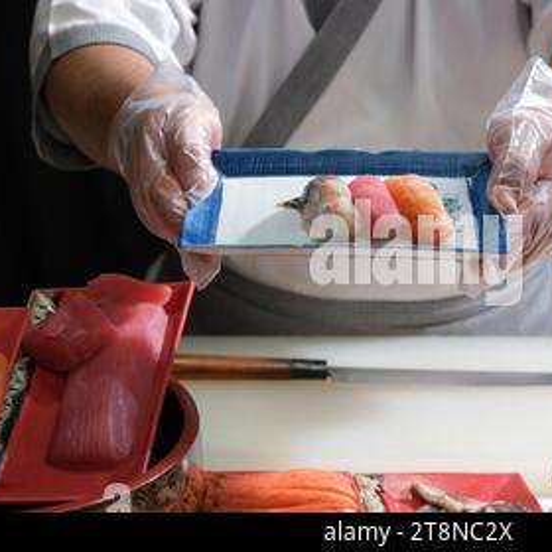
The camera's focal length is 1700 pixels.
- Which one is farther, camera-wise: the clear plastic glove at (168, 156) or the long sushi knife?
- the long sushi knife
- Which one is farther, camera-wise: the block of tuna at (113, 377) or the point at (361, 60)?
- the point at (361, 60)
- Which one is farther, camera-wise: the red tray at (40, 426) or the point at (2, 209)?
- the point at (2, 209)
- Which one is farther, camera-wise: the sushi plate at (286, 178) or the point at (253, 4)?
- the point at (253, 4)
